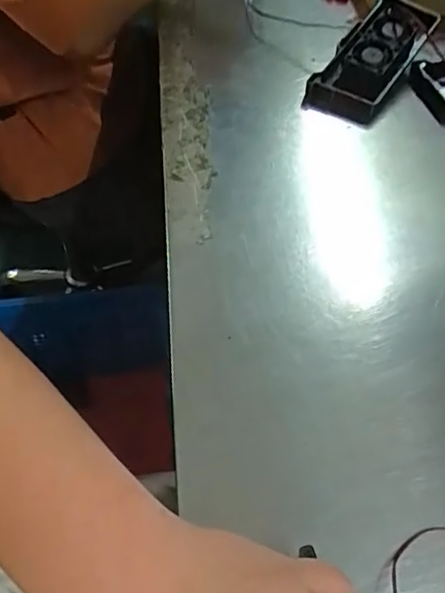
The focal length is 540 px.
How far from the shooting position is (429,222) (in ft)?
1.409

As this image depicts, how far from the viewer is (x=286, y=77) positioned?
52.4 cm

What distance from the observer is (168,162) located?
0.455 m

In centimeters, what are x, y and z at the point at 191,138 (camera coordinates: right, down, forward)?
(-2.7, -13.8, 47.4)

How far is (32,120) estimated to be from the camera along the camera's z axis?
0.690m

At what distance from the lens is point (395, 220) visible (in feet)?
1.395

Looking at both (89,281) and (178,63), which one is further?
(89,281)

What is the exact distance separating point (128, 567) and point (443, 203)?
368 mm

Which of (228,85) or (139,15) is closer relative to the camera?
(228,85)

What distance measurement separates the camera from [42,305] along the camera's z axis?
3.136ft

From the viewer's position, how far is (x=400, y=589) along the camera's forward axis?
280 mm

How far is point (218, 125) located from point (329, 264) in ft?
0.583

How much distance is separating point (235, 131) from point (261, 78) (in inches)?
3.18

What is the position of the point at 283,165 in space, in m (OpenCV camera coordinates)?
(0.052, -0.111, 0.460)

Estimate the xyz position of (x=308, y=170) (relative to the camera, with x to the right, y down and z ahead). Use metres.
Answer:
(0.072, -0.106, 0.455)

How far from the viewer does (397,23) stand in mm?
523

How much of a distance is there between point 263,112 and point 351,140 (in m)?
0.086

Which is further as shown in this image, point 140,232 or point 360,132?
point 140,232

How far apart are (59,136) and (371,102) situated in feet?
1.332

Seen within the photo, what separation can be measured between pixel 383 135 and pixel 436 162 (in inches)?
2.11

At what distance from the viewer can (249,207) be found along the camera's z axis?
43.1 centimetres

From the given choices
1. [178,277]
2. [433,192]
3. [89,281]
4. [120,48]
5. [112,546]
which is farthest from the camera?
[89,281]

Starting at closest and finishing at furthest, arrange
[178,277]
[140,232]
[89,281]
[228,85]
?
[178,277]
[228,85]
[140,232]
[89,281]
